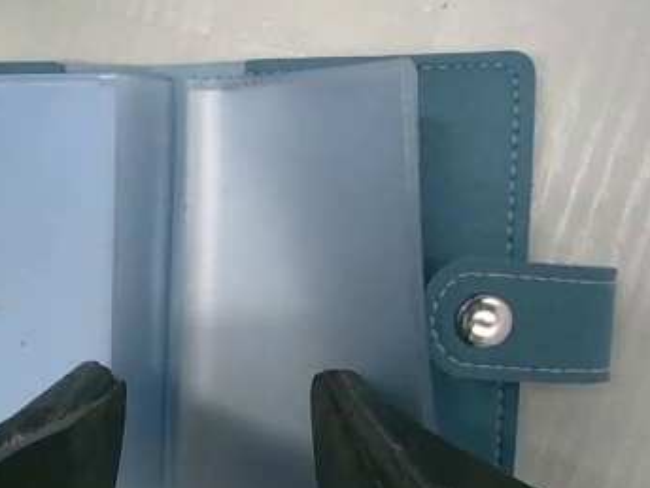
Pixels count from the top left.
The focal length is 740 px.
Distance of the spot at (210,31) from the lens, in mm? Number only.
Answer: 167
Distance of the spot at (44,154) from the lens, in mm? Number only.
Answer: 156
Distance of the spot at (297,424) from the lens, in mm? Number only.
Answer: 154
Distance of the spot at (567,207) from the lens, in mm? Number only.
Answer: 162
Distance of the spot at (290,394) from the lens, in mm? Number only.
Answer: 154
